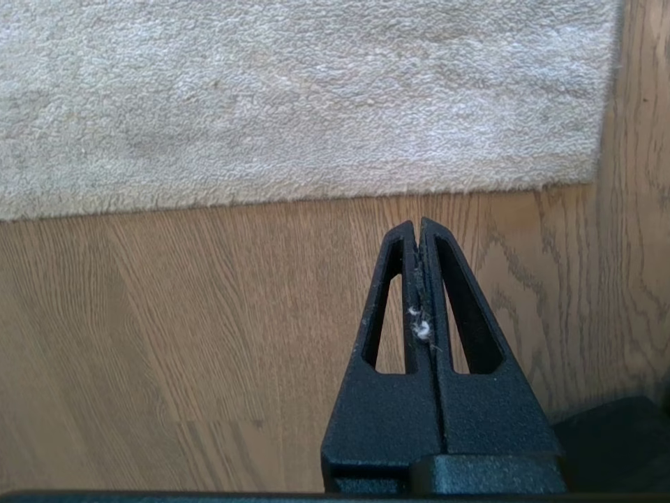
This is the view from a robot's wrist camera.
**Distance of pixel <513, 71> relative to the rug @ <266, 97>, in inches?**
8.4 in

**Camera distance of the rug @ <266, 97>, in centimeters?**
40.6 cm

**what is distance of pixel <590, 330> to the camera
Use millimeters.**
464 mm

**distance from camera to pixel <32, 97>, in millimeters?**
435 mm

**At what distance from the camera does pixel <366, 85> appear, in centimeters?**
39.0 cm

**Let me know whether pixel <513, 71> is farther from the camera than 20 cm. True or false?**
true

